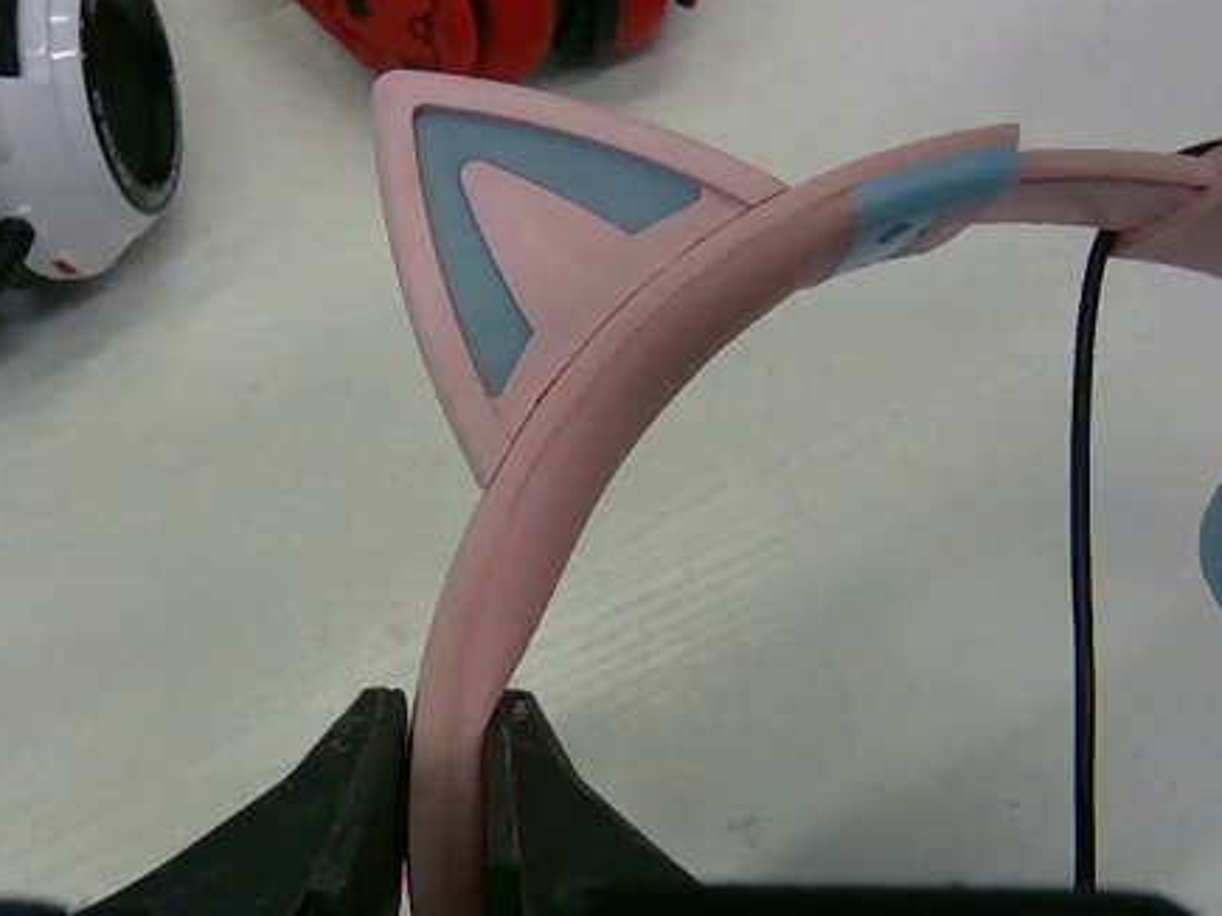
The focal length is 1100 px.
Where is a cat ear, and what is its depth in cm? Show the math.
Pixel: (532, 206)
Endpoints: (382, 78), (610, 311)
Apparent size = sqrt((610 - 382)**2 + (311 - 78)**2) = 326 px
Physical size ~ 4.0 cm
Distance = focal length * physical size / apparent size = 1100 * 4.0 / 326 = 13.5 cm
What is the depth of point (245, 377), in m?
0.330
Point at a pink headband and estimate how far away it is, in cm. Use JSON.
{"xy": [582, 254], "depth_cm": 13.3}
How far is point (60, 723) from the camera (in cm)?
29.6
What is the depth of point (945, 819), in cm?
30.4
